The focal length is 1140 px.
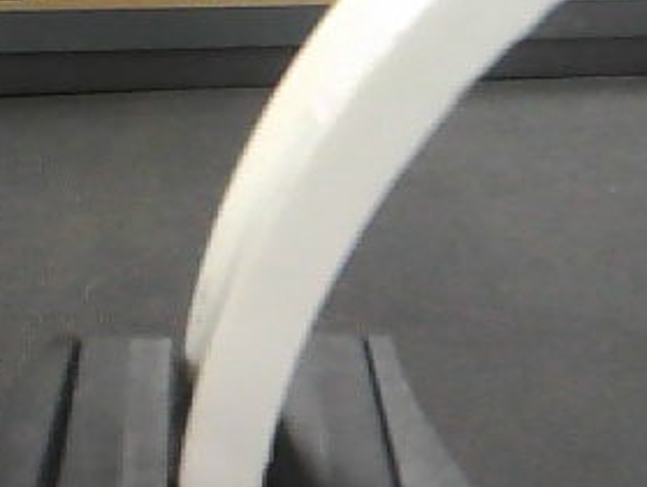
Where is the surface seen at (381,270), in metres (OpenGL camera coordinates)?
(0.036, -0.016, -0.733)

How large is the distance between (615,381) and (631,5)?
17.80 inches

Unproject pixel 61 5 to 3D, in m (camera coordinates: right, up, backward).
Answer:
(-0.212, 0.192, -0.898)

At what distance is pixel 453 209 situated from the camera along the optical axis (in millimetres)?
808

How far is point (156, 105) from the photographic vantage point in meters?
0.921

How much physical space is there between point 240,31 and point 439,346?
14.67 inches

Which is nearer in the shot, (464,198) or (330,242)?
(330,242)

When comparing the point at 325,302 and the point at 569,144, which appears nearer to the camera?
the point at 325,302

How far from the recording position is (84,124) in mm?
883

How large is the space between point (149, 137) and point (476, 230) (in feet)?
0.851

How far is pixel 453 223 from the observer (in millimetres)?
792

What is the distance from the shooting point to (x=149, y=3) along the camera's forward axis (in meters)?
0.919

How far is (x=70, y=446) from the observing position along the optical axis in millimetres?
90

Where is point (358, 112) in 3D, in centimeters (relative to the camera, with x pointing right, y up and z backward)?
(0.3, 0.9, -8.0)

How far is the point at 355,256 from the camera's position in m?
0.743

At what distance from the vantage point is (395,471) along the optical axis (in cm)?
9.0

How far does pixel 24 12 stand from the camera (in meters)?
0.875

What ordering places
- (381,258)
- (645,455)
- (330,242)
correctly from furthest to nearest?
(381,258)
(645,455)
(330,242)

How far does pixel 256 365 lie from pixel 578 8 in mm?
947

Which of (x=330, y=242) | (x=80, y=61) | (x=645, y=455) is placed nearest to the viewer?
(x=330, y=242)

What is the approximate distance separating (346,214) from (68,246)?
665mm

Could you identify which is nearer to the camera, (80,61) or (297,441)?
(297,441)
